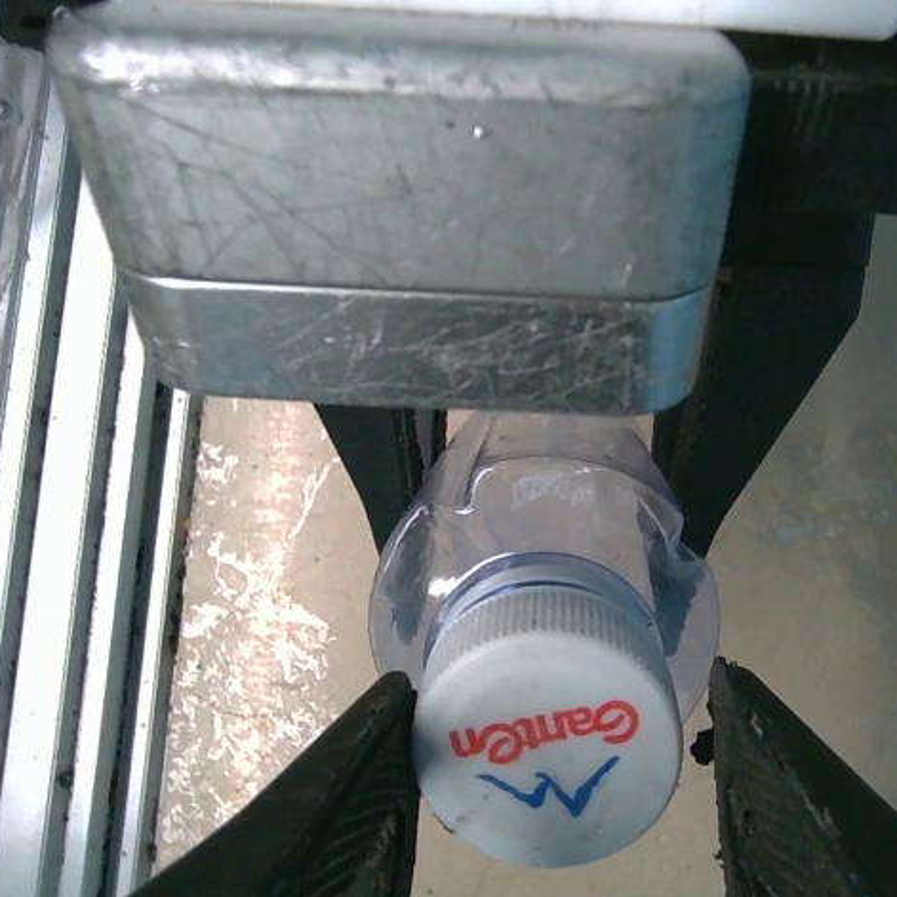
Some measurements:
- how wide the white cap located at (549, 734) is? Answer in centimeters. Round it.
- About 3 cm.
